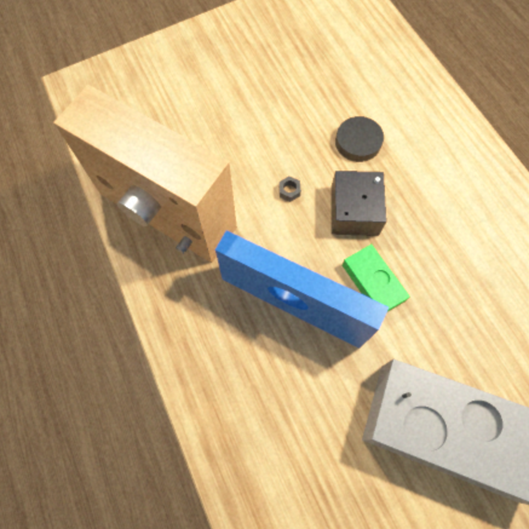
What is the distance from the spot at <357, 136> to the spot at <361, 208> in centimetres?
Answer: 11
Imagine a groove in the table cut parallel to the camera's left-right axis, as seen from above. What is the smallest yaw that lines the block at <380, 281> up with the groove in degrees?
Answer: 59
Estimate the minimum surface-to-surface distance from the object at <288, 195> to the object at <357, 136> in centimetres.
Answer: 7
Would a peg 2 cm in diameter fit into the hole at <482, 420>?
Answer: Yes
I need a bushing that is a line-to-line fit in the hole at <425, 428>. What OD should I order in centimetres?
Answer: 4
